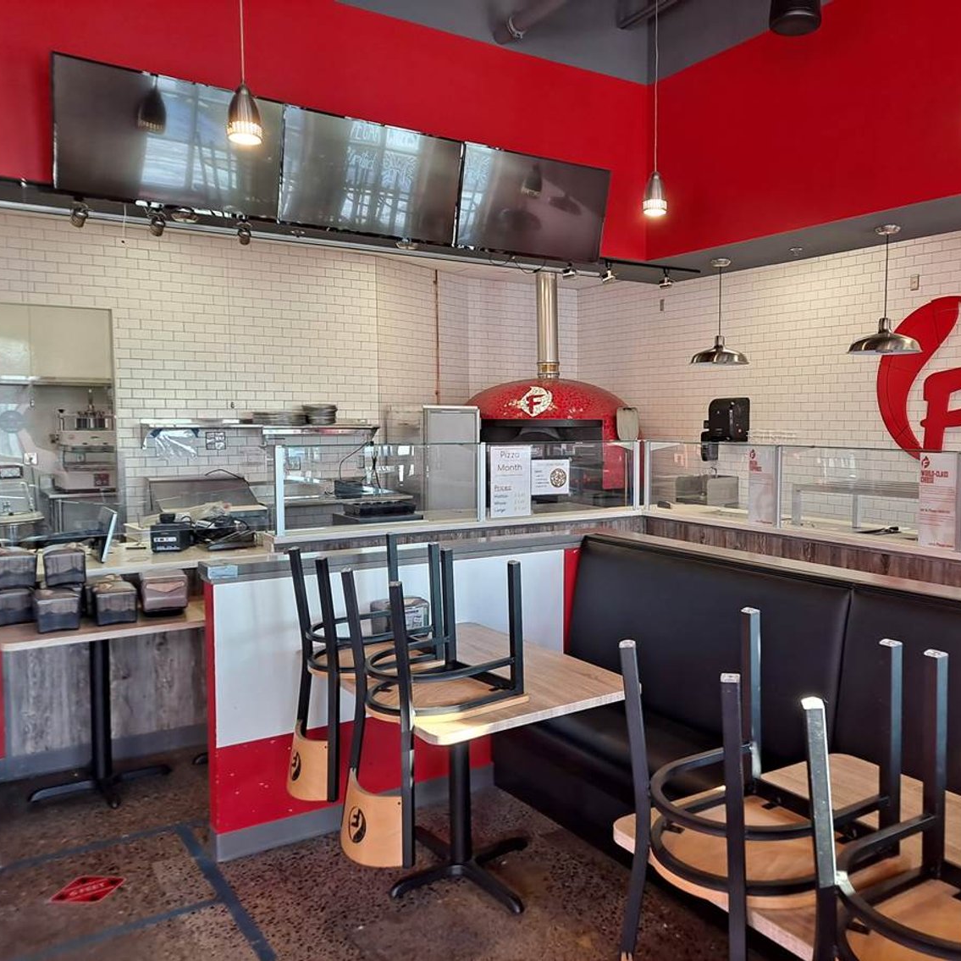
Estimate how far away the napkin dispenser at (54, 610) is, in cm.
392.1
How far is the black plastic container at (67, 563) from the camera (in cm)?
410.4
